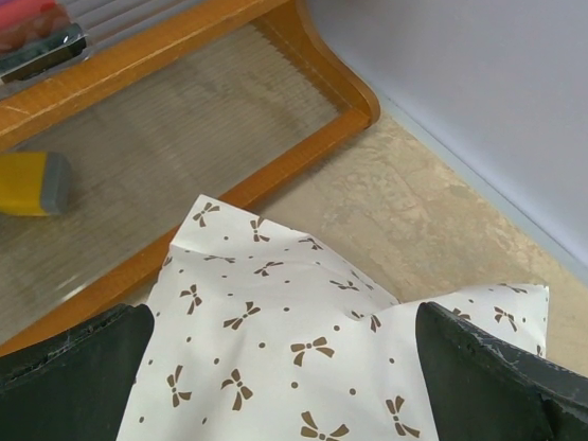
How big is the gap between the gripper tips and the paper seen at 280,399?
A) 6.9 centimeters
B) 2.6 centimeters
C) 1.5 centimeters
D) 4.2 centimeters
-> D
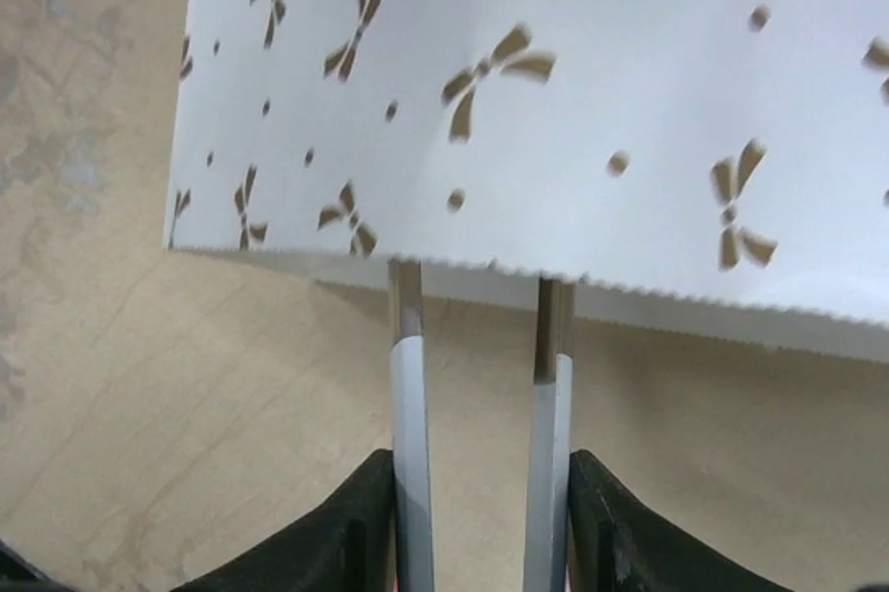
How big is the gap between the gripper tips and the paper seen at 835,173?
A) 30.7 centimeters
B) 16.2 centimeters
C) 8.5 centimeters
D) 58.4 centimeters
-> C
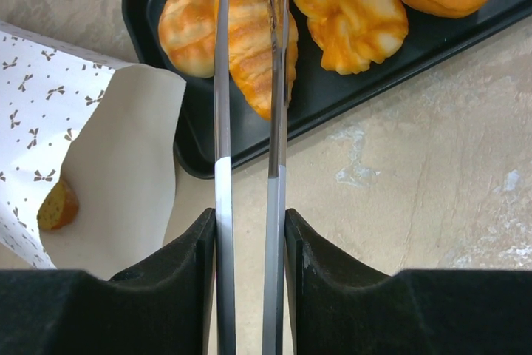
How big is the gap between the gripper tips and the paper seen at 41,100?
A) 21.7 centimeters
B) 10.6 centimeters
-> A
